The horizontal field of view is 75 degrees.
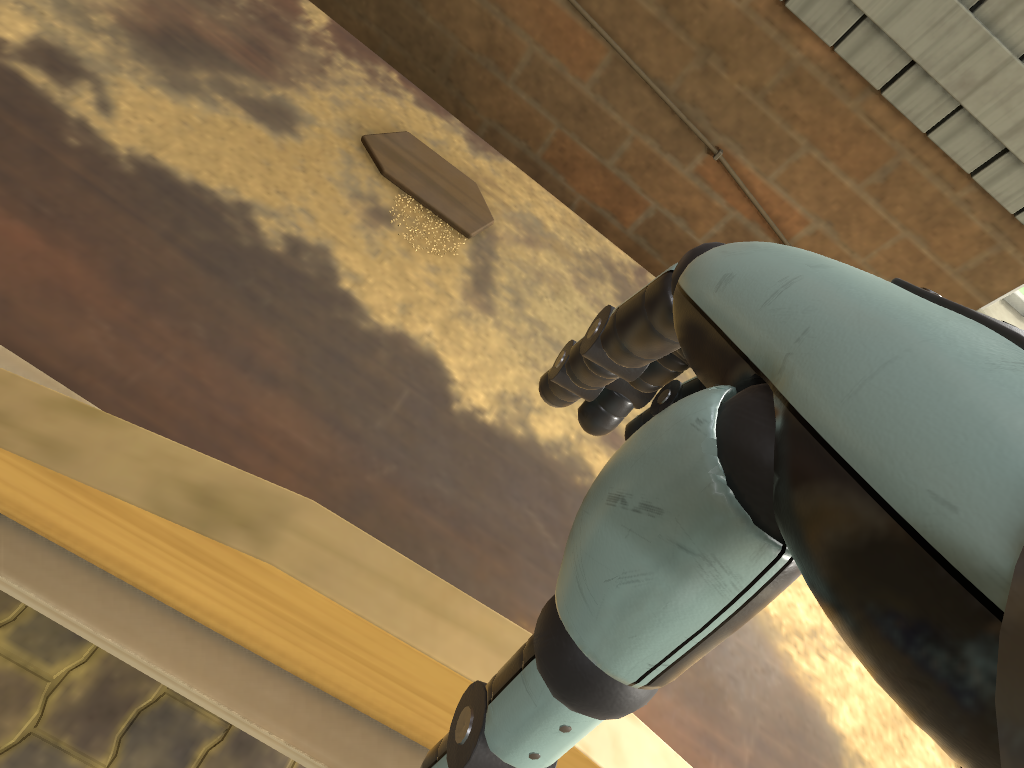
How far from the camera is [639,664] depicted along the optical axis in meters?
0.10

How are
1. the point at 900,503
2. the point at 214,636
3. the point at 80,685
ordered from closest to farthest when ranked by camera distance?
the point at 900,503, the point at 214,636, the point at 80,685

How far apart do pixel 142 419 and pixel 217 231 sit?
13.2 cm

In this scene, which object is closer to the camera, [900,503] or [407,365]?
[900,503]

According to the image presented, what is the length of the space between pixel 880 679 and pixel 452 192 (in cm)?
49.5

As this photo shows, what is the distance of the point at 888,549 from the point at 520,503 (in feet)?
1.18

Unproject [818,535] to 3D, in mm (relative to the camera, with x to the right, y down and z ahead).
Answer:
(32, 16, 70)

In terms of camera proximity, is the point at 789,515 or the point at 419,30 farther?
the point at 419,30

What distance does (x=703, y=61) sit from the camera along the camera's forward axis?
108.6cm

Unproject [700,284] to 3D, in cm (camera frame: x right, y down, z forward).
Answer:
(3.3, -1.7, 11.7)

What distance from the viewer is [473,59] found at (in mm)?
1217

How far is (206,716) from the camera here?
0.95m

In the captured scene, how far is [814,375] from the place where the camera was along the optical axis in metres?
0.08

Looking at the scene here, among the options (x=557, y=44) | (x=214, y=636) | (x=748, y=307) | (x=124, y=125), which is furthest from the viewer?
(x=557, y=44)

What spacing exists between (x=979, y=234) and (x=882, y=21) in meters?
0.41

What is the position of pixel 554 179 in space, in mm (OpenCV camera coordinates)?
(84, -405, 1321)

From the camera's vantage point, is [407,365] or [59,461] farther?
[407,365]

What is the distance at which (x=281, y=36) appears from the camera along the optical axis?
517mm

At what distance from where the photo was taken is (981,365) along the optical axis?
0.07m

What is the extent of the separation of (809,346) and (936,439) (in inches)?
0.91

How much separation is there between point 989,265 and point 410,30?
1100 mm

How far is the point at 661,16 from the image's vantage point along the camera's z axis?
1.06 m

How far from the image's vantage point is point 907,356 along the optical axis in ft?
0.24
